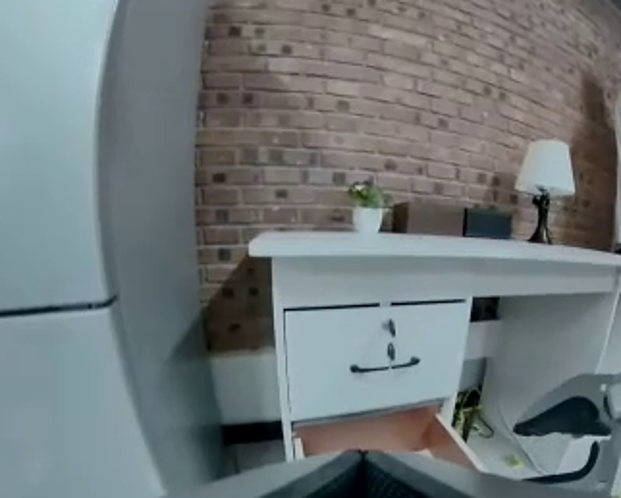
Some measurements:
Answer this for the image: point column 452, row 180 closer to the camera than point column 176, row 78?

No

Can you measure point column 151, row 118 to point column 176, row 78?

18.9 centimetres

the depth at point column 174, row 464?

41.1 centimetres

